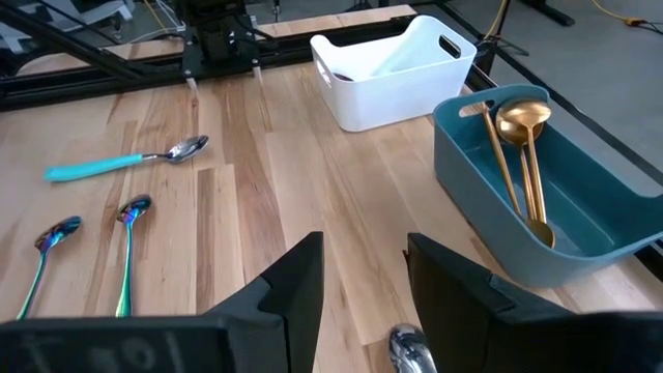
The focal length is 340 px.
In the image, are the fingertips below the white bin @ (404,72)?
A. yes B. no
A. yes
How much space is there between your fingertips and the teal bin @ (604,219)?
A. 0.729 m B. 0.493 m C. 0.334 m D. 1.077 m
C. 0.334 m
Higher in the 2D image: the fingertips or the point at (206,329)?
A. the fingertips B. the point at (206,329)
A. the fingertips
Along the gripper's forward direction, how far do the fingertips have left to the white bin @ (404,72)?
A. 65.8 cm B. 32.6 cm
B. 32.6 cm
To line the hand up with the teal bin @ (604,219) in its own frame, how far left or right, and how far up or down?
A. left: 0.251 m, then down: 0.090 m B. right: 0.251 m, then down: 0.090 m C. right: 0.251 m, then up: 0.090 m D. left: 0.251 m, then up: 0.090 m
B. right: 0.251 m, then down: 0.090 m
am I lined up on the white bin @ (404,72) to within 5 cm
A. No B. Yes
A. No
